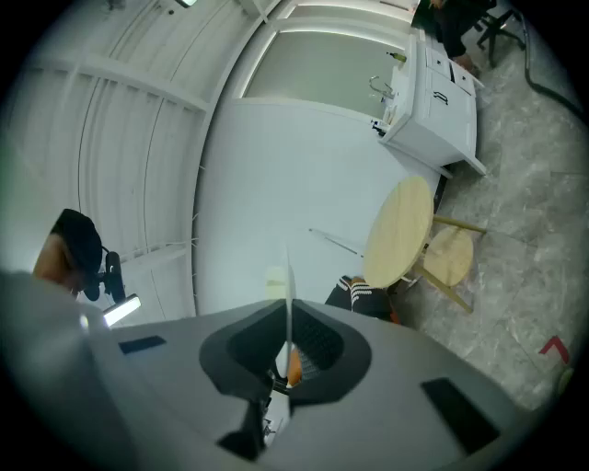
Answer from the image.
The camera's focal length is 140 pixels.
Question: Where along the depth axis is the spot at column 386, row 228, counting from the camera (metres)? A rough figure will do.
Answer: approximately 0.64 metres

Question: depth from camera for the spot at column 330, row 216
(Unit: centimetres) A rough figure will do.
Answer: approximately 124 centimetres

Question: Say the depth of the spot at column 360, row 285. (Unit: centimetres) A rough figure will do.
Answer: approximately 111 centimetres

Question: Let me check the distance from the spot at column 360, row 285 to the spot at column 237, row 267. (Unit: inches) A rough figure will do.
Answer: approximately 56 inches

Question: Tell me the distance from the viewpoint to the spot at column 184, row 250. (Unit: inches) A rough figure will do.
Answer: approximately 65 inches

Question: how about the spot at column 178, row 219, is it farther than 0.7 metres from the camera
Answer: yep

